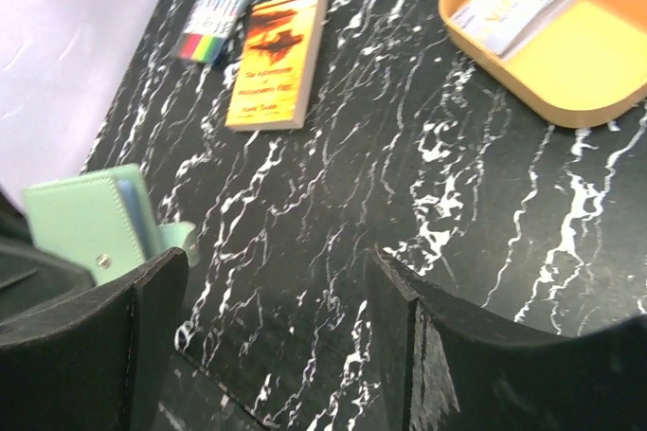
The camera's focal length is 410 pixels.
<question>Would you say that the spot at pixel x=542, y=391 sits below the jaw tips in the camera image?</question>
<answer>Yes.</answer>
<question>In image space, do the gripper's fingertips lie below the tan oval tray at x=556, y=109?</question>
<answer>Yes.</answer>
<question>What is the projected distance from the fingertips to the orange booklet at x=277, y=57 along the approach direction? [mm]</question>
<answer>~388 millimeters.</answer>
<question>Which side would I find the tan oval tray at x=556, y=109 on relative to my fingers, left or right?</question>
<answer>Right.</answer>
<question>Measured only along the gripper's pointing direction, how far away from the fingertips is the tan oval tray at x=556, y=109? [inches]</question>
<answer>~6.9 inches.</answer>
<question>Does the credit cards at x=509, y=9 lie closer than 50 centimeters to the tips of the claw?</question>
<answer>Yes.</answer>
